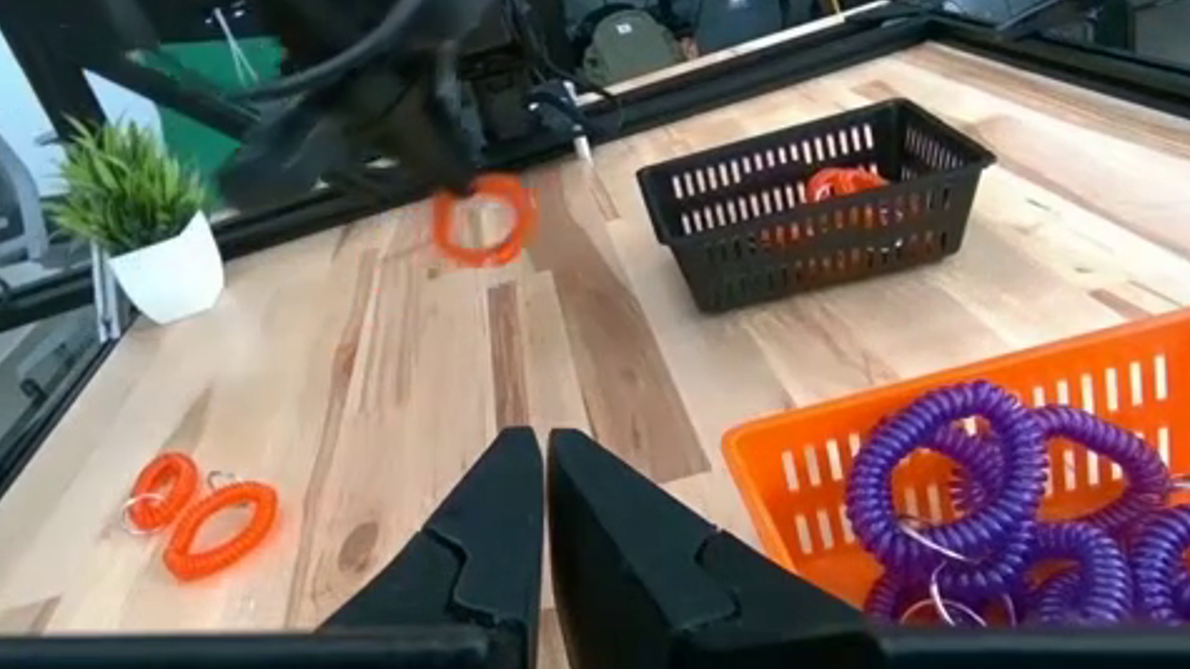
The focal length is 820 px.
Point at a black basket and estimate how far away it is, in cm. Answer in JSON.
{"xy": [765, 244], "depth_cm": 40.1}
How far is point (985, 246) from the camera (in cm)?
40.8
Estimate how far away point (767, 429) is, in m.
0.25
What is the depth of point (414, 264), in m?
0.62
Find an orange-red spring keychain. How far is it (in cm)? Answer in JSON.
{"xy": [502, 189], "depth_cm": 69.4}
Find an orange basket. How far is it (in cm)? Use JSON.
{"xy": [1166, 372], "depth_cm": 24.3}
